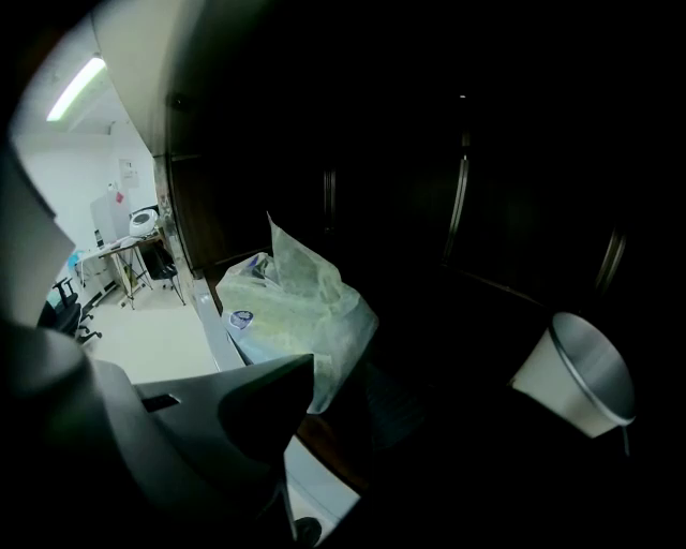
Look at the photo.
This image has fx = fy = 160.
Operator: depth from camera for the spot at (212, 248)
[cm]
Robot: 28.1cm
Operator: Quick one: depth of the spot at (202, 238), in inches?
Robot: 10.2in
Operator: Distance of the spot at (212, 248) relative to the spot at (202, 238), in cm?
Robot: 3.0cm
